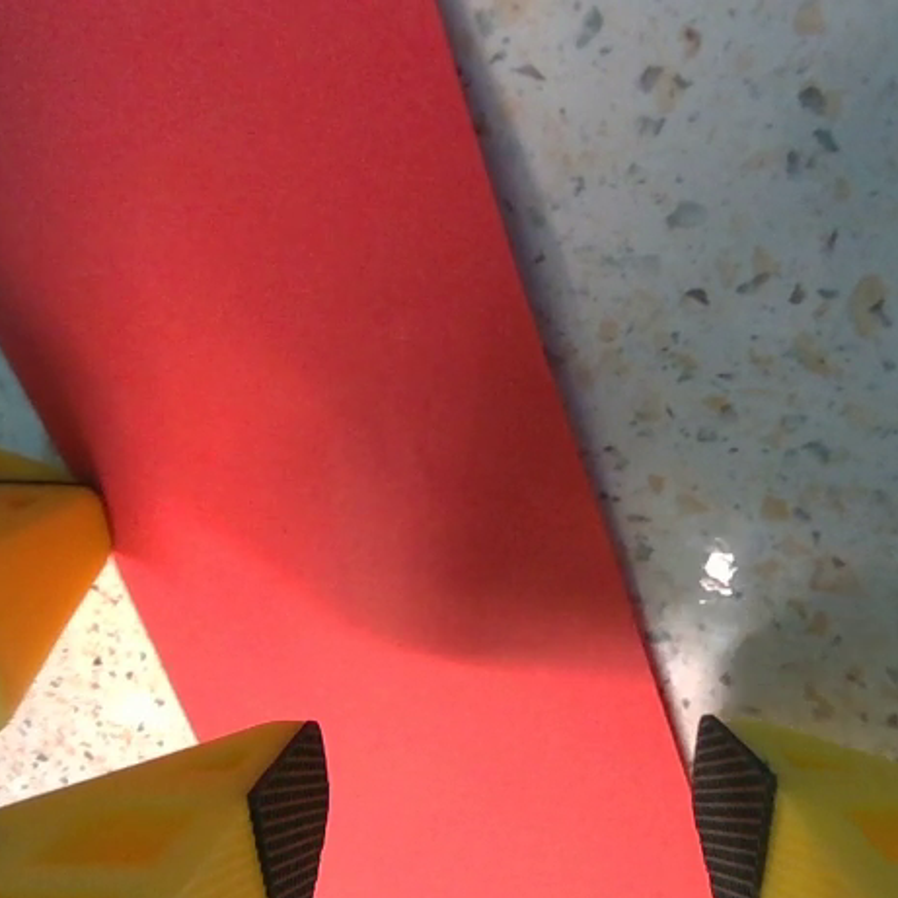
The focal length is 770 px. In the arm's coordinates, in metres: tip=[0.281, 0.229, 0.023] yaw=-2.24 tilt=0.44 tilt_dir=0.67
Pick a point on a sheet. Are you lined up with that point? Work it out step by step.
Sheet: at (322, 390)
Going straight down, the gripper lands at: (557, 686)
Error right in the picture ≈ -0.035 m
Error up in the picture ≈ 0.039 m
Picture right, in the arm's axes = (cos(yaw), sin(yaw)) = (cos(-2.24), sin(-2.24)) = (-0.620, -0.784)
Picture up, in the arm's axes = (-sin(yaw), cos(yaw)) = (0.784, -0.620)
Move = error right × picture right + error up × picture up = -0.035 × (-0.620, -0.784) + 0.039 × (0.784, -0.620) = (0.052, 0.003) m
New position = tip + move = (0.281, 0.229) + (0.052, 0.003) = (0.333, 0.232) m
Length of the move = √(0.052² + 0.003²) = 0.052 m
Lined up (within 0.02 m)? 0.052 ≥ 0.02, so no
